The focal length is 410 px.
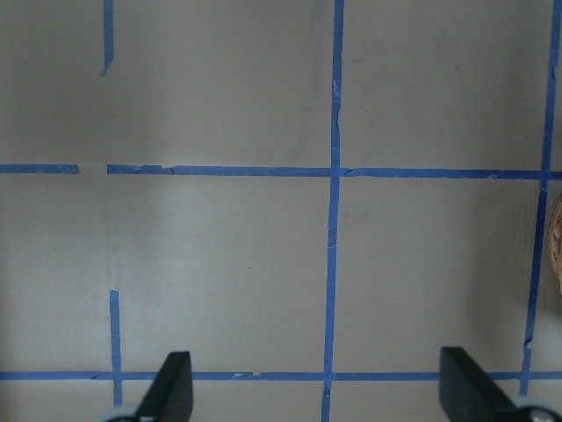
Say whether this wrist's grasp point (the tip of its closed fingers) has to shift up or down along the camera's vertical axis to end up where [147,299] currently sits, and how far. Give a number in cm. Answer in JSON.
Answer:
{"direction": "down", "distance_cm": 4.2}

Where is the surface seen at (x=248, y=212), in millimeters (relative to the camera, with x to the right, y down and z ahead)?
(-39, 1, 453)

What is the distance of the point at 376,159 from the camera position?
44.9 centimetres

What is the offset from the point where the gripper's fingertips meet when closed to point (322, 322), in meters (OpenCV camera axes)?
(0.034, 0.070, 0.311)

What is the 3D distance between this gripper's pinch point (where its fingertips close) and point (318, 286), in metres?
0.308

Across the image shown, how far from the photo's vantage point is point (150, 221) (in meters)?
0.452

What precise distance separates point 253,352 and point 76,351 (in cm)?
20.3

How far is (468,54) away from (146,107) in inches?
13.77

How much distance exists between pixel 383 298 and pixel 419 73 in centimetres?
25.2

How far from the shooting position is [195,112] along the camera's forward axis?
438 mm

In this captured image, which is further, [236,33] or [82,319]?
[82,319]

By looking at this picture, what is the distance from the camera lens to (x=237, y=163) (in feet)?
1.462

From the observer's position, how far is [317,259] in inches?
18.17

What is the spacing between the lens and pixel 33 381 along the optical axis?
18.59 inches

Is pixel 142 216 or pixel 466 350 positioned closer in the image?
pixel 142 216

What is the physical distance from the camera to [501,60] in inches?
17.26

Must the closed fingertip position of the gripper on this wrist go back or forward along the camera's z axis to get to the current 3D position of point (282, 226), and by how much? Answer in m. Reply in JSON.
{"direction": "forward", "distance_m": 0.296}

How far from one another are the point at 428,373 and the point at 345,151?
279mm

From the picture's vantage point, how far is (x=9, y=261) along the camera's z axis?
0.454m

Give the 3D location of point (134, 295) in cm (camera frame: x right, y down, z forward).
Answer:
(-16.7, 9.6, 46.2)

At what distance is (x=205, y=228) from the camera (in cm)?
45.4

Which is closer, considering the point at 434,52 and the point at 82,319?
the point at 434,52

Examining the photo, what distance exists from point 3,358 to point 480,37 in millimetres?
642

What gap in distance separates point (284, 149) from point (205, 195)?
3.96 inches

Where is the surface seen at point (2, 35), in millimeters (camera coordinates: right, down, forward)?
(-294, -184, 424)
